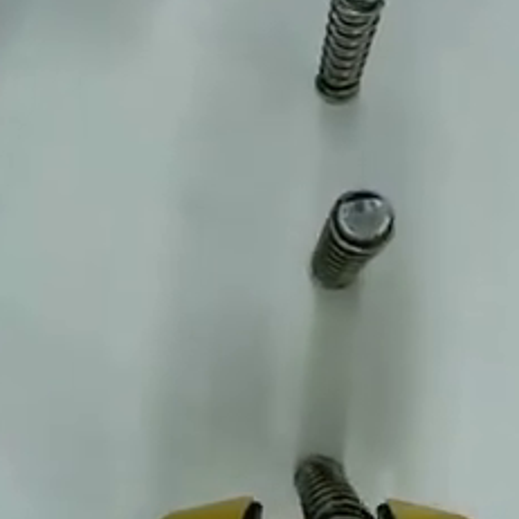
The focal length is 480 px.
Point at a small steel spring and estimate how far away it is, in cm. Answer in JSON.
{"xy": [358, 232], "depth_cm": 10.4}
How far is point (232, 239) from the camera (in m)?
0.16
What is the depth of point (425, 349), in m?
0.16
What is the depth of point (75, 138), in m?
0.16
